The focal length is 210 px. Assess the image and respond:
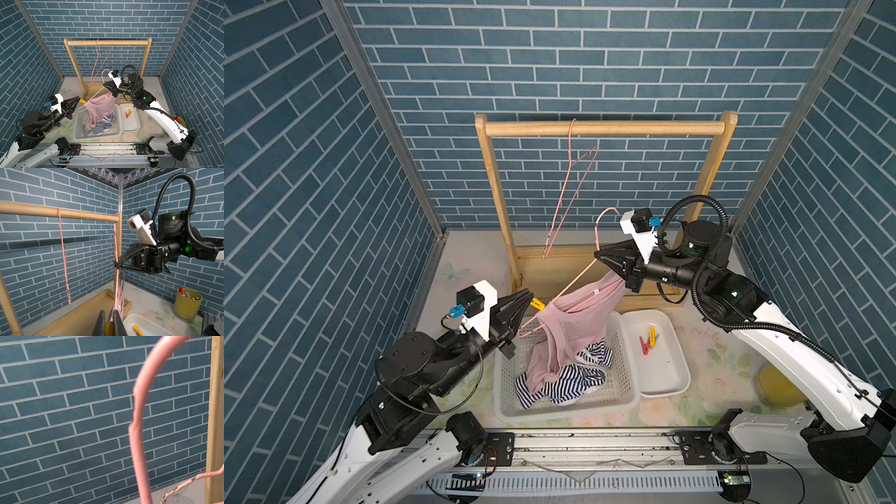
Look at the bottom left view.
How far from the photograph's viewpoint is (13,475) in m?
0.683

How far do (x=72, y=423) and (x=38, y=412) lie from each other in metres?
0.091

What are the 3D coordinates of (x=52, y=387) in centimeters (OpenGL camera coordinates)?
(-15.0, 7.5, -63.6)

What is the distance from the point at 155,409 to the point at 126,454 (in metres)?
0.180

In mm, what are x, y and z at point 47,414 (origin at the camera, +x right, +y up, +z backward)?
(-174, 9, -653)

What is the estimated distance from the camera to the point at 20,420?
25.32 inches

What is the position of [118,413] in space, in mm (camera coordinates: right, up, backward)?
(27, 17, -698)

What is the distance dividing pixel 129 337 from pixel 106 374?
0.378 feet

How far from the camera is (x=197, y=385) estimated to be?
736 millimetres

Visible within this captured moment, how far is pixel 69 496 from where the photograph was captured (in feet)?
2.449

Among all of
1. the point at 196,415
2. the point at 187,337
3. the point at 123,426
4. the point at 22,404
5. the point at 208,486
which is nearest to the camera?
the point at 187,337

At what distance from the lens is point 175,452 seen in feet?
2.621

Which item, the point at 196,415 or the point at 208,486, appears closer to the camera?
the point at 208,486

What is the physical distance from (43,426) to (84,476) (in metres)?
0.205

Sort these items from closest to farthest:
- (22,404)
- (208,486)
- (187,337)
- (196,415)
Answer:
(187,337) → (208,486) → (22,404) → (196,415)

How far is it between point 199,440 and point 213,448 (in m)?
0.491

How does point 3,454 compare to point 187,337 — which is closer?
point 187,337

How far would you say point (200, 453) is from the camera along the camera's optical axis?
83.1 cm

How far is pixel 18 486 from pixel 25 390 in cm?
27.6

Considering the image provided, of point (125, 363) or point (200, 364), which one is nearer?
point (125, 363)

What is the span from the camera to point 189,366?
709 millimetres

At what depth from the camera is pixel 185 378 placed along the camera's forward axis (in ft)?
2.356

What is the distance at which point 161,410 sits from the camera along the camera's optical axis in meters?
0.732
